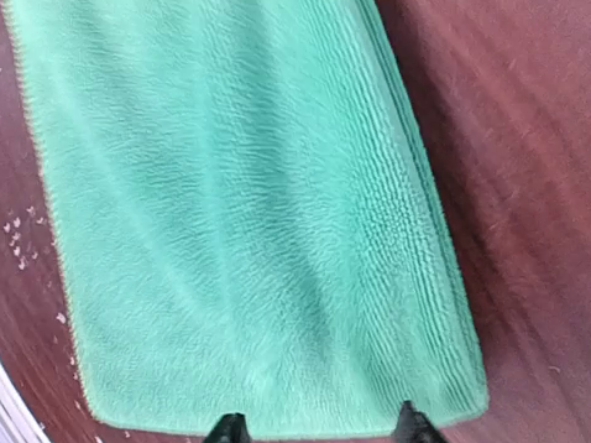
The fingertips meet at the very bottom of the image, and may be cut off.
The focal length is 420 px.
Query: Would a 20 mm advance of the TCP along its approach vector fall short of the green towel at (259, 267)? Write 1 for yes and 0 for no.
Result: 1
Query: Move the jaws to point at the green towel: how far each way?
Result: 20 mm left and 18 mm up
